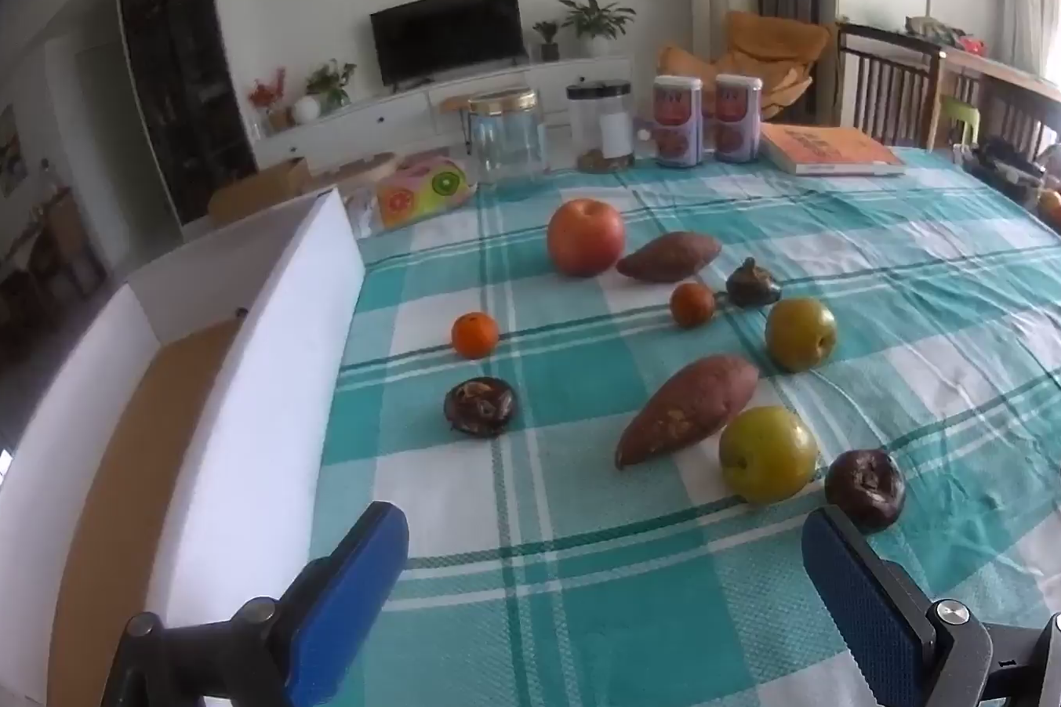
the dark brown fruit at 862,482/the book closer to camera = dark brown fruit
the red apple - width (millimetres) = 66
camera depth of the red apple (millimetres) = 384
